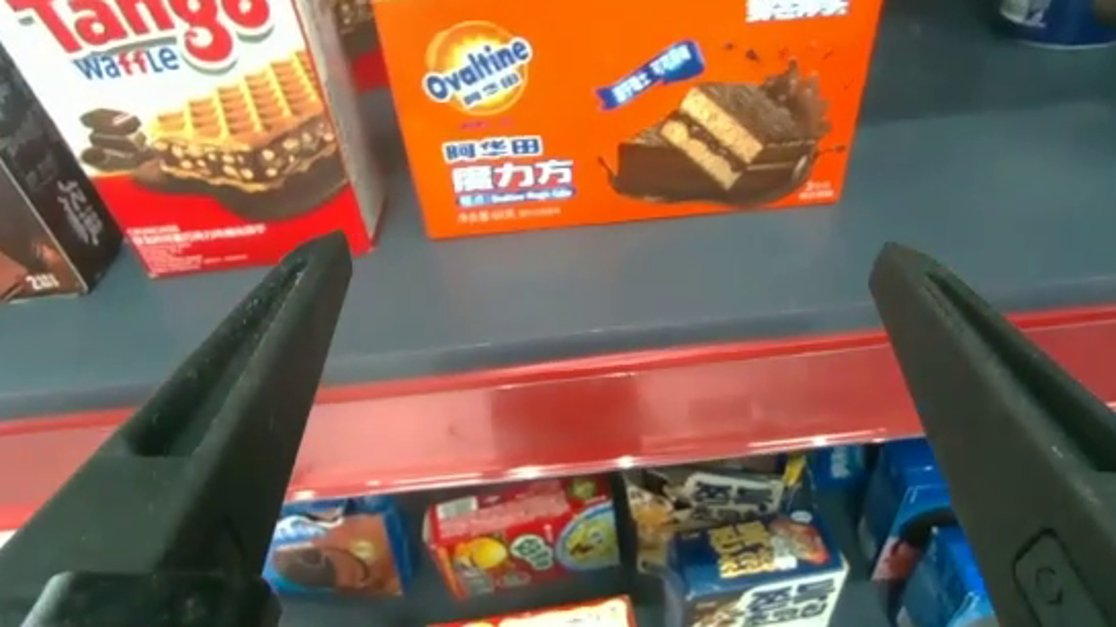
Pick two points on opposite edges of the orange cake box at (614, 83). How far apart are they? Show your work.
Actual size ≈ 17.0 cm
Edge pixels: (396, 103), (867, 61)
Apparent size = √((867 − 396)² + (103 − 61)²) = 473 px
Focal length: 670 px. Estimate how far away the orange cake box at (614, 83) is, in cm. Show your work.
Depth = focal length × actual size / apparent size = 670 × 17.0 / 473 = 24.1 cm
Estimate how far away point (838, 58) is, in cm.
23.7
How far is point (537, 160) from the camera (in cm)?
25.9
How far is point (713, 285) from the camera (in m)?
0.246
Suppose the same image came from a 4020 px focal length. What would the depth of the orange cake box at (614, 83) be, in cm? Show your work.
Depth = focal length × actual size / apparent size = 4020 × 17.0 / 473 = 144.5 cm
